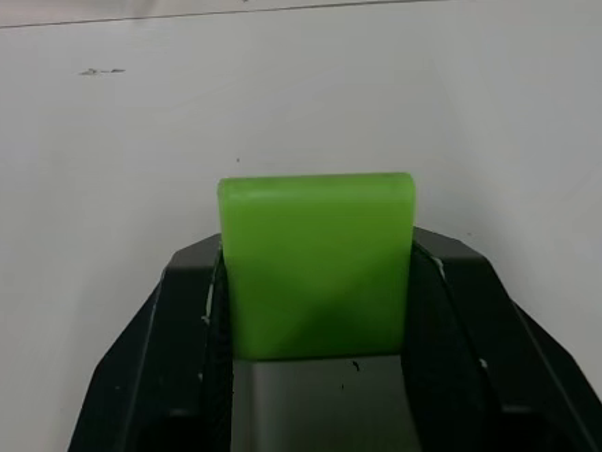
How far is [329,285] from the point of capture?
3.28 inches

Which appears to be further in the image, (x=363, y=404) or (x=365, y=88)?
(x=365, y=88)

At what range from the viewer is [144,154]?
0.126 m

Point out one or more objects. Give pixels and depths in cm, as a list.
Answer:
- lime green block (316, 260): 8.2 cm

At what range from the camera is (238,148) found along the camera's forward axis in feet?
0.414

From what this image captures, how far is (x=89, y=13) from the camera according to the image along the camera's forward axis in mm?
169

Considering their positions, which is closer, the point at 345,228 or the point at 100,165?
the point at 345,228

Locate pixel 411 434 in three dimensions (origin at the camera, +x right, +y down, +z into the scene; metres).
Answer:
(0.017, 0.033, 0.086)

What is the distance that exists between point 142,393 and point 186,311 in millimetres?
12

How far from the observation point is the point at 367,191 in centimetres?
7.8

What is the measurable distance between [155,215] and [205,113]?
0.035m

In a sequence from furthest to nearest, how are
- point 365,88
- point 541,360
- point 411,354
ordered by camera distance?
point 365,88 > point 411,354 > point 541,360

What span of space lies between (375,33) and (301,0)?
30 mm

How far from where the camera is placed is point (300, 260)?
0.081 m

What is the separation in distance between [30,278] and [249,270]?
2.01 inches

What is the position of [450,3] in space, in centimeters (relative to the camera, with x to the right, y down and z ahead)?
(4.5, -6.8, 16.4)

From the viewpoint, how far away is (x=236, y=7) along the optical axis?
168mm

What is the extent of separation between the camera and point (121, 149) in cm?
12.6
